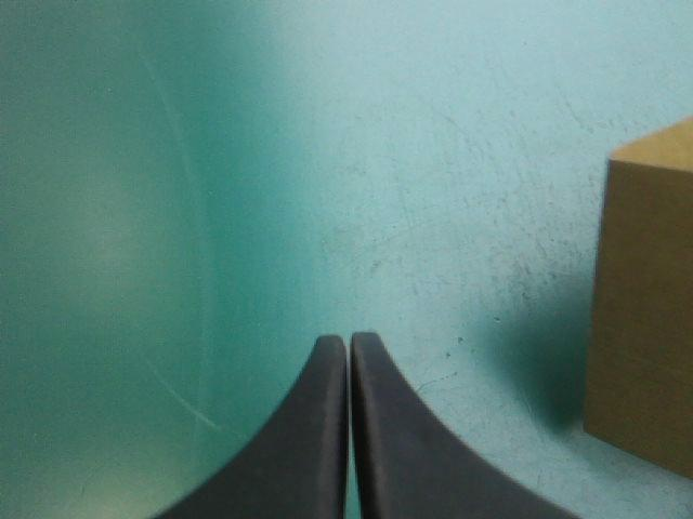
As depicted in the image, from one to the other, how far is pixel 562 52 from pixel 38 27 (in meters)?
0.481

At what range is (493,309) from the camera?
38.0 centimetres

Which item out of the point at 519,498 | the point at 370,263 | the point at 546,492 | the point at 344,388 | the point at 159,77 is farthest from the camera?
the point at 159,77

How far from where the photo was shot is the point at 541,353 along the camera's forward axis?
0.366 metres

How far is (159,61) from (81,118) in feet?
0.280

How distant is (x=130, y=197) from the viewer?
1.389 feet

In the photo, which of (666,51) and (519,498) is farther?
(666,51)

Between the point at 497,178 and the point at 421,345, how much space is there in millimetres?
150

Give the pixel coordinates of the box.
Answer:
(643,314)

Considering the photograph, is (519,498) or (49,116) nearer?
(519,498)

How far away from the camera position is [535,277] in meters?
0.390

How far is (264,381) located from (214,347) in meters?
0.042

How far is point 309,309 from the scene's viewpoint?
38.1 cm

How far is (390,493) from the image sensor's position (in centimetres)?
6.2

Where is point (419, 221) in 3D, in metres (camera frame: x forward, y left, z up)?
(0.411, -0.060, 0.009)

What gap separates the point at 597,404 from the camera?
312mm

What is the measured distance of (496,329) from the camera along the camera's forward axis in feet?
1.226

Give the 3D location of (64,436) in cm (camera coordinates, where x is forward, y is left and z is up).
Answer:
(34.7, 17.8, -13.1)
